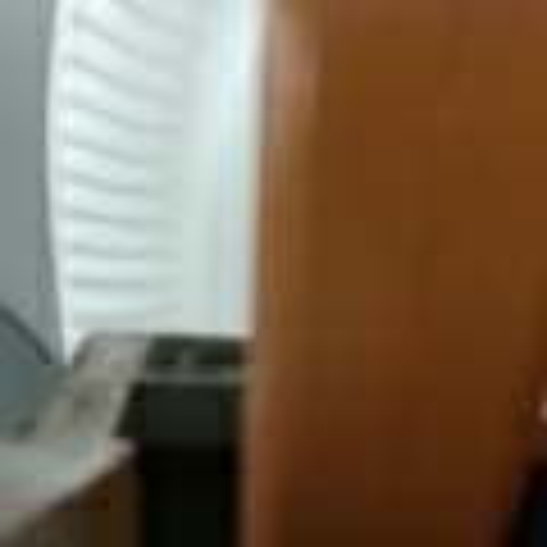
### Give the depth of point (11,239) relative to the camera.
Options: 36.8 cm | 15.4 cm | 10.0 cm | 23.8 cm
23.8 cm

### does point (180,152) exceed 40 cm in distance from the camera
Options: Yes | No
No

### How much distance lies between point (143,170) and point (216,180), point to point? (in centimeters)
1.7 cm

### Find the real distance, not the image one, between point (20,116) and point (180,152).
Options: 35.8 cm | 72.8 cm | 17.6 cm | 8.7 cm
8.7 cm

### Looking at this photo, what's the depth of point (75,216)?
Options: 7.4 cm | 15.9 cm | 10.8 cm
15.9 cm

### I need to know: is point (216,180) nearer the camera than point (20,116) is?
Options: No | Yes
Yes

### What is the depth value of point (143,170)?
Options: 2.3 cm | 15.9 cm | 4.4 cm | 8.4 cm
15.9 cm

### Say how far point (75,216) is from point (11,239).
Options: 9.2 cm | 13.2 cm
9.2 cm

